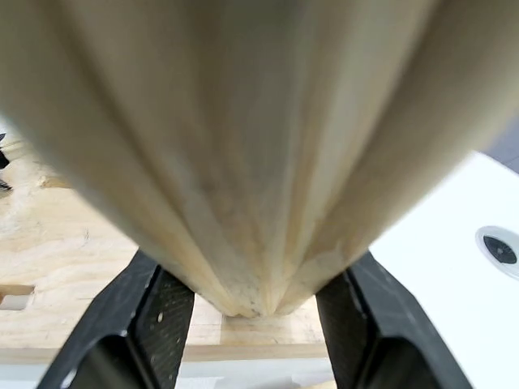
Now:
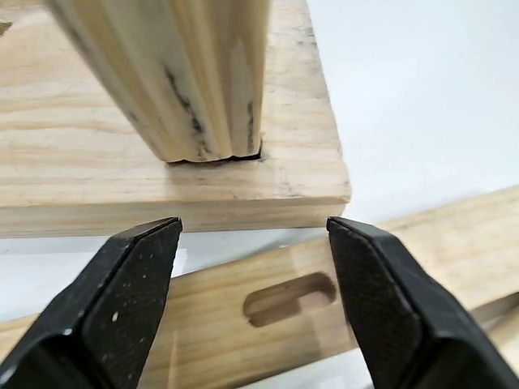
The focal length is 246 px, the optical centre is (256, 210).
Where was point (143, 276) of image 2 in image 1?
on the gripper
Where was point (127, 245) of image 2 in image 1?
on the gripper
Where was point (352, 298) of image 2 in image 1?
on the gripper
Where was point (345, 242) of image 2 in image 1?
on the gripper
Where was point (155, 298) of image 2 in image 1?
on the gripper
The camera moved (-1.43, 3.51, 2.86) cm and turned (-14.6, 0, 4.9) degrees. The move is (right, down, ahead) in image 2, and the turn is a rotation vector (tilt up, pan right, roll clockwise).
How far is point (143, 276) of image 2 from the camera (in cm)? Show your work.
In image 1: it moves with the camera, so can't triangulate
Estimated depth ≈ 7.0 cm
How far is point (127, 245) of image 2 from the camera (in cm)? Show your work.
In image 1: it moves with the camera, so can't triangulate
Estimated depth ≈ 6.7 cm
